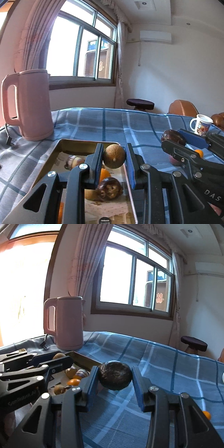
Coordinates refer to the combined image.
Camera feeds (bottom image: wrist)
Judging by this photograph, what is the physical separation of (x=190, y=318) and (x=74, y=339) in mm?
2571

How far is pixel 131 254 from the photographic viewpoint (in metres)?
1.294

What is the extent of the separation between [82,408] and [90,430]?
0.403 feet

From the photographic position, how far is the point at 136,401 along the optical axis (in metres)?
0.198

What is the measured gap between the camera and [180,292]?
1853mm

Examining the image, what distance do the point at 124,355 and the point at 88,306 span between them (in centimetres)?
93.2

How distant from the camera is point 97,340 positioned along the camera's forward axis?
1.639 ft

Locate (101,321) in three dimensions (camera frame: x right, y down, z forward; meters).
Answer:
(-0.132, -0.182, 1.306)

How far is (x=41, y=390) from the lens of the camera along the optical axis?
72 mm

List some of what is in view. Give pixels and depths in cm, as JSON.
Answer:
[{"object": "counter", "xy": [160, 358], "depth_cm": 36.1}, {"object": "dark wrinkled fruit", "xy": [116, 375], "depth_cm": 10.5}]

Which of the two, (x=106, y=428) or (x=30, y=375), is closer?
(x=30, y=375)

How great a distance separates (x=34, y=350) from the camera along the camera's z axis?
366 mm

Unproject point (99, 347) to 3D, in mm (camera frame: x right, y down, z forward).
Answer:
(-57, 49, 460)

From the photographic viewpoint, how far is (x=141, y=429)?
127 millimetres

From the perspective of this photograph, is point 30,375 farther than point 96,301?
No

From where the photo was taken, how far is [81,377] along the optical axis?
22.8 centimetres

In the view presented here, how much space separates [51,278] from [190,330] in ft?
9.155

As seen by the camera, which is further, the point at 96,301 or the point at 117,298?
the point at 117,298
